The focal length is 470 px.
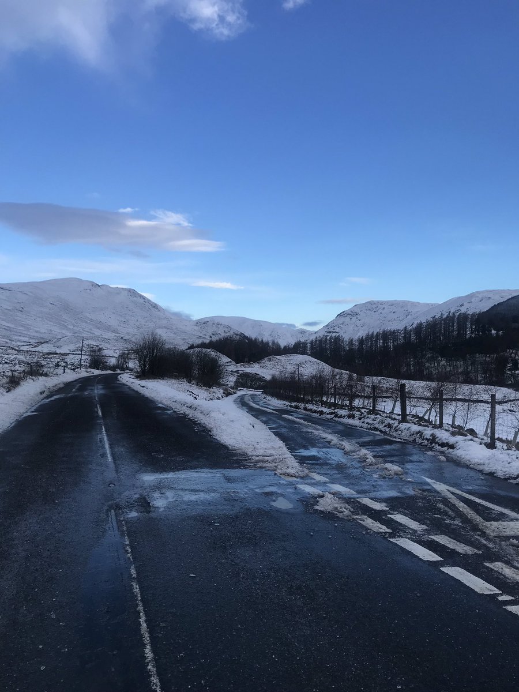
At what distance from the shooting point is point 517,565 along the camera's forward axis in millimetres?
4996

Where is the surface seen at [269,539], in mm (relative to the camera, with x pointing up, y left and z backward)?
(-2335, -122, -5695)

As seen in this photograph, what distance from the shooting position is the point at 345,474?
938 centimetres

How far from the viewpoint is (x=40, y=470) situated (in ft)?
30.2

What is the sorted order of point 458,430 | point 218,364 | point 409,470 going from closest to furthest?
point 409,470, point 458,430, point 218,364

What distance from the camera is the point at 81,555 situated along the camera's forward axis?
5211mm

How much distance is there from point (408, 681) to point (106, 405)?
71.4ft

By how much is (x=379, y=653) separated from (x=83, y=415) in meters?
17.5

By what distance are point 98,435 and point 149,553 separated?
9414mm

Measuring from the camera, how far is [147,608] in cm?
404

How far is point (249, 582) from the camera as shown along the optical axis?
179 inches

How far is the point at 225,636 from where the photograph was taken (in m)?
3.62

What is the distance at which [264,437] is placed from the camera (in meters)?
13.8

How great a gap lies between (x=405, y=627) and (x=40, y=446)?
1046 cm

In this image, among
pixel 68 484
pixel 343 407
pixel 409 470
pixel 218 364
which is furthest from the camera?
pixel 218 364

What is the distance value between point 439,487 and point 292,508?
3.08m

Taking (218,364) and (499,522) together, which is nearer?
(499,522)

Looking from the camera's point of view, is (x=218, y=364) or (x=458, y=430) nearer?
(x=458, y=430)

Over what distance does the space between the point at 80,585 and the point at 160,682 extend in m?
1.76

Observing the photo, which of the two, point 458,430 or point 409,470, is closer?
point 409,470

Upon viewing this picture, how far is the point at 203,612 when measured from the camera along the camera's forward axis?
3.98 meters

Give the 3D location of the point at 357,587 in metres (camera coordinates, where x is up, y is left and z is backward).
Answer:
(-2.29, -0.93, -4.47)

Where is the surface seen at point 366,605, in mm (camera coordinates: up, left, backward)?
(-2271, -935, -4125)
